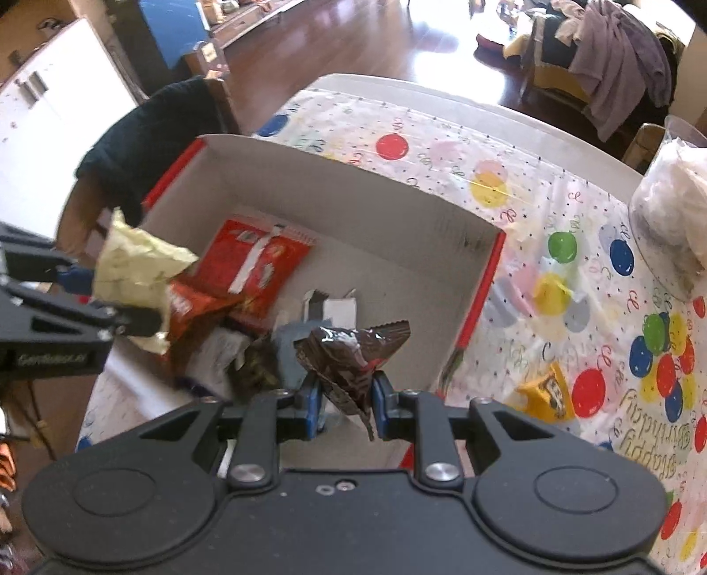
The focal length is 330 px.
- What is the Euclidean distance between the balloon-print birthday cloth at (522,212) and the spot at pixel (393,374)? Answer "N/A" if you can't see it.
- 0.234 m
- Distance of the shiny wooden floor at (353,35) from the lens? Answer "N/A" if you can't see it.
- 1.927 m
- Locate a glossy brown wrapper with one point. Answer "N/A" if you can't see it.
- (351,358)
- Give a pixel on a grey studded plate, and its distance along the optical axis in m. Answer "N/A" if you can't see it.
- N/A
